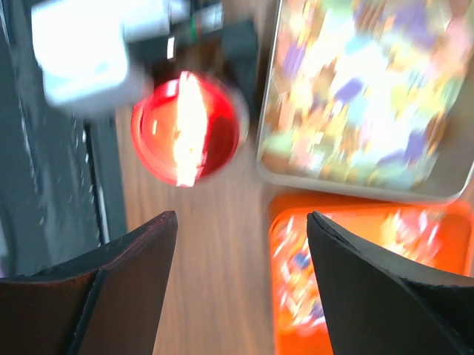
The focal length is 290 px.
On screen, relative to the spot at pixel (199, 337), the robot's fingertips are higher.
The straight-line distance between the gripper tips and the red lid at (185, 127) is 6.1 cm.
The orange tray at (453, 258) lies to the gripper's right.
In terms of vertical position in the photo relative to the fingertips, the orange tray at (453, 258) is further down.
